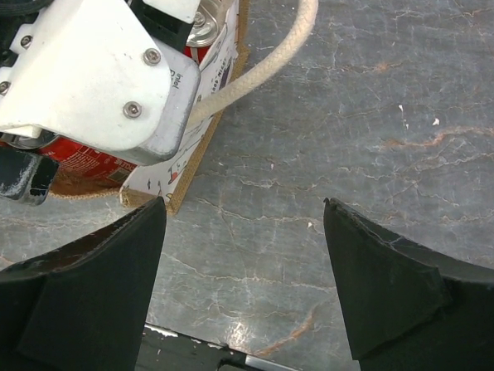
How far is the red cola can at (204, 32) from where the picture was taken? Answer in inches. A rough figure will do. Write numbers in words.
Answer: eleven inches
